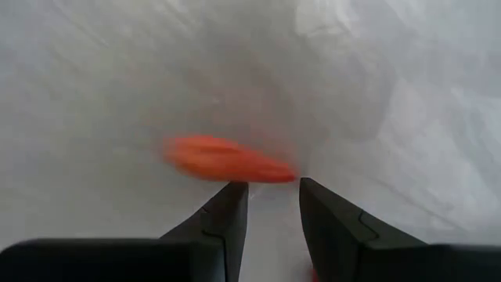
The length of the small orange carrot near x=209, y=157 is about 6 centimetres.
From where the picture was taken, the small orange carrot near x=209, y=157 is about 10 centimetres away.
